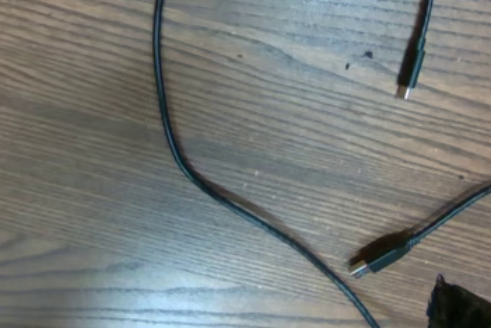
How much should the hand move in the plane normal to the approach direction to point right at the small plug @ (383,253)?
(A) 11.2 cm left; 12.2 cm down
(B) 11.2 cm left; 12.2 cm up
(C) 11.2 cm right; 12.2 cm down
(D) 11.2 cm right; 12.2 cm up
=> C
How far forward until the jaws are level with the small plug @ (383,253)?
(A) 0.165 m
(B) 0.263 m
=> A
